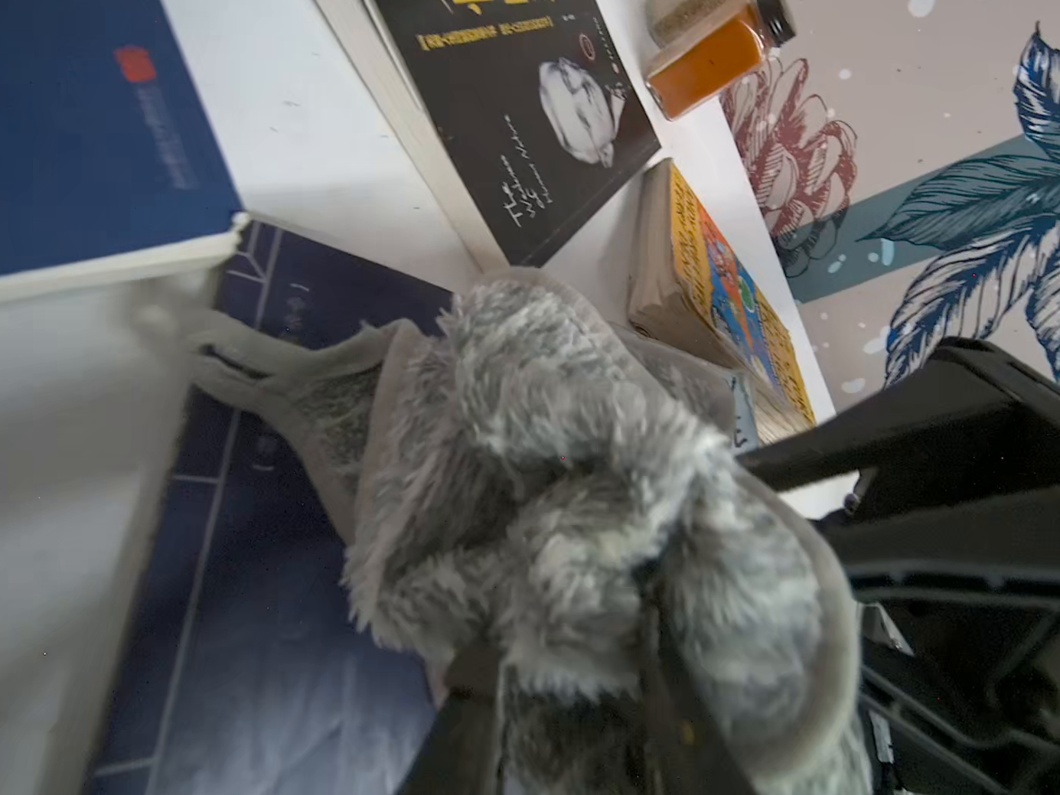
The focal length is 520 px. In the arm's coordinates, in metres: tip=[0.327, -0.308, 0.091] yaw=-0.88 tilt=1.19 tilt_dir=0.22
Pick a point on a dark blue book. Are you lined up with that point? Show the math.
Dark blue book: pixel (262, 705)
Going straight down, the gripper lands at: (571, 629)
Error right in the image ≈ -0.025 m
Error up in the image ≈ -0.013 m
Image right, in the arm's axes = (cos(yaw), sin(yaw)) = (cos(-0.88), sin(-0.88)) = (0.637, -0.771)
Image up, in the arm's axes = (-sin(yaw), cos(yaw)) = (0.771, 0.637)
Move = error right * image right + error up * image up = -0.025 * (0.637, -0.771) + (-0.013) * (0.771, 0.637) = (-0.026, 0.011) m
Target = tip + move = (0.327, -0.308) + (-0.026, 0.011) = (0.301, -0.297) m
Length of the move = sqrt((-0.026)^2 + 0.011^2) = 0.028 m
Lined up (within 0.02 m)? 0.028 >= 0.02, so no
